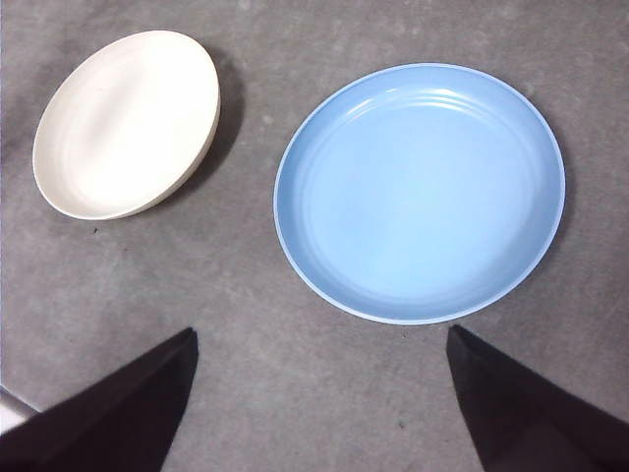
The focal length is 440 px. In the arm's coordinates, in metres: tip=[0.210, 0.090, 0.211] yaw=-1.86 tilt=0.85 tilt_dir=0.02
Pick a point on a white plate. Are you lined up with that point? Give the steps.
White plate: pixel (125, 132)
Going straight down, the gripper lands at: (418, 397)
Error right in the picture ≈ -0.256 m
Error up in the picture ≈ 0.244 m
Picture right, in the arm's axes = (cos(yaw), sin(yaw)) = (cos(-1.86), sin(-1.86)) = (-0.285, -0.958)
Picture up, in the arm's axes = (-sin(yaw), cos(yaw)) = (0.958, -0.285)
Move = error right × picture right + error up × picture up = -0.256 × (-0.285, -0.958) + 0.244 × (0.958, -0.285) = (0.307, 0.176) m
Goal = tip + move = (0.210, 0.090) + (0.307, 0.176) = (0.517, 0.266) m
Length of the move = √(0.307² + 0.176²) = 0.354 m
Lined up (within 0.02 m)? 0.354 ≥ 0.02, so no
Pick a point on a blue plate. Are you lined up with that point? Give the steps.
Blue plate: pixel (418, 199)
Going straight down, the gripper lands at: (418, 397)
Error right in the picture ≈ 0.014 m
Error up in the picture ≈ 0.137 m
Picture right, in the arm's axes = (cos(yaw), sin(yaw)) = (cos(-1.86), sin(-1.86)) = (-0.285, -0.958)
Picture up, in the arm's axes = (-sin(yaw), cos(yaw)) = (0.958, -0.285)
Move = error right × picture right + error up × picture up = 0.014 × (-0.285, -0.958) + 0.137 × (0.958, -0.285) = (0.127, -0.052) m
Goal = tip + move = (0.210, 0.090) + (0.127, -0.052) = (0.337, 0.038) m
Length of the move = √(0.127² + (-0.052)²) = 0.137 m
Lined up (within 0.02 m)? 0.137 ≥ 0.02, so no
